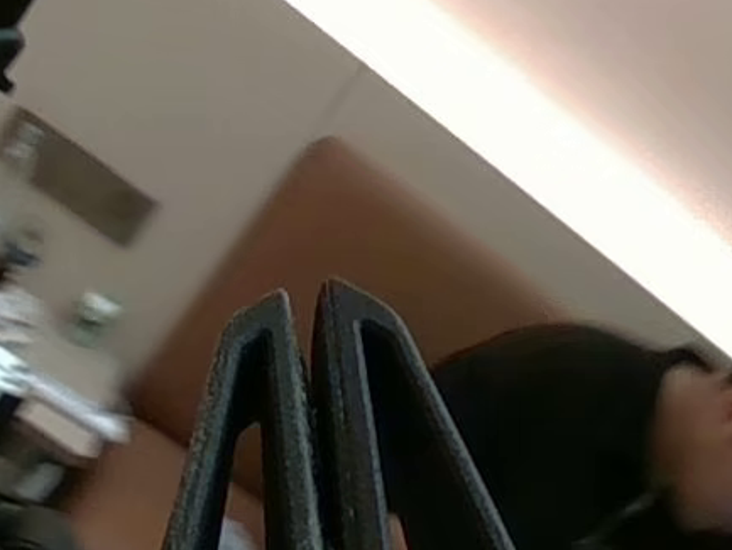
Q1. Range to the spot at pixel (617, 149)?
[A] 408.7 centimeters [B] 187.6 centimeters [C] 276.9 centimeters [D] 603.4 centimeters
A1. [B] 187.6 centimeters

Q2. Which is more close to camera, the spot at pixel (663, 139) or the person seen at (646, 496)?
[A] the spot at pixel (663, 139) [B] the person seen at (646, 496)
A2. [B] the person seen at (646, 496)

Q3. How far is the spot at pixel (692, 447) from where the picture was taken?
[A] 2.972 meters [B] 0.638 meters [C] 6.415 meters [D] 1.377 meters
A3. [D] 1.377 meters

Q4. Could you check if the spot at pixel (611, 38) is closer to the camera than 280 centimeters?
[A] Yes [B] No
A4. [A] Yes

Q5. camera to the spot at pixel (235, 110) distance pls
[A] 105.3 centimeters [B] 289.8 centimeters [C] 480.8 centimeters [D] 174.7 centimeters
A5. [D] 174.7 centimeters

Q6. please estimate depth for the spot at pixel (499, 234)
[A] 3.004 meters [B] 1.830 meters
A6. [B] 1.830 meters

